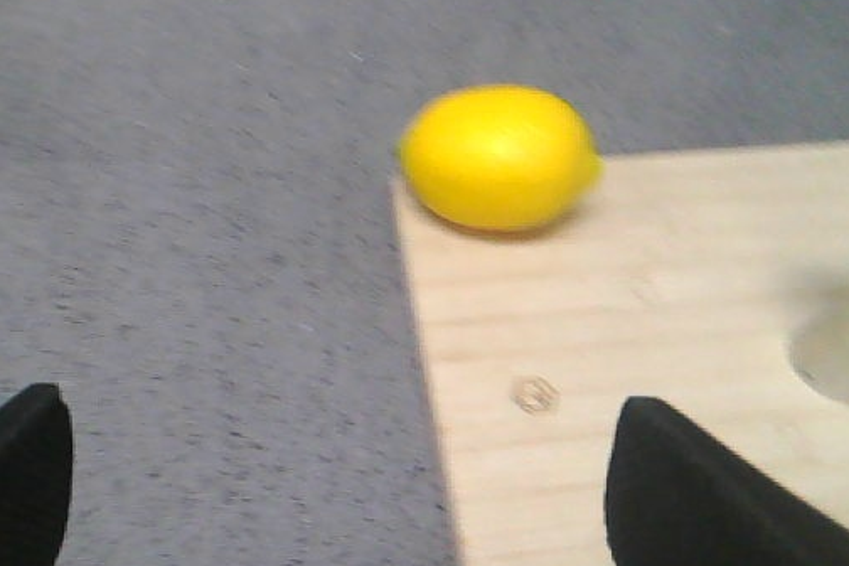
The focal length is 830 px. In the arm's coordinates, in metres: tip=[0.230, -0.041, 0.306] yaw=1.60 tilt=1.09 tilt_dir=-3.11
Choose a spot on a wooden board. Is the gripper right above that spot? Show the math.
Wooden board: at (684, 351)
Spot straight below the gripper: below the image
Error right in the image ≈ 0.147 m
Error up in the image ≈ 0.140 m
Image right, in the arm's axes = (cos(yaw), sin(yaw)) = (cos(1.60), sin(1.60)) = (-0.029, 1.000)
Image up, in the arm's axes = (-sin(yaw), cos(yaw)) = (-1.000, -0.029)
Move = error right × image right + error up × image up = 0.147 × (-0.029, 1.000) + 0.140 × (-1.000, -0.029) = (-0.144, 0.143) m
Target = tip + move = (0.230, -0.041) + (-0.144, 0.143) = (0.086, 0.102) m
Length of the move = √((-0.144)² + 0.143²) = 0.203 m
Lined up (within 0.02 m)? 0.203 ≥ 0.02, so no
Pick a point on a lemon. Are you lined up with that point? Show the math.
Lemon: at (499, 157)
Spot straight below the gripper: below the image
Error right in the image ≈ 0.068 m
Error up in the image ≈ 0.200 m
Image right, in the arm's axes = (cos(yaw), sin(yaw)) = (cos(1.60), sin(1.60)) = (-0.029, 1.000)
Image up, in the arm's axes = (-sin(yaw), cos(yaw)) = (-1.000, -0.029)
Move = error right × image right + error up × image up = 0.068 × (-0.029, 1.000) + 0.200 × (-1.000, -0.029) = (-0.202, 0.062) m
Target = tip + move = (0.230, -0.041) + (-0.202, 0.062) = (0.028, 0.021) m
Length of the move = √((-0.202)² + 0.062²) = 0.211 m
Lined up (within 0.02 m)? 0.211 ≥ 0.02, so no
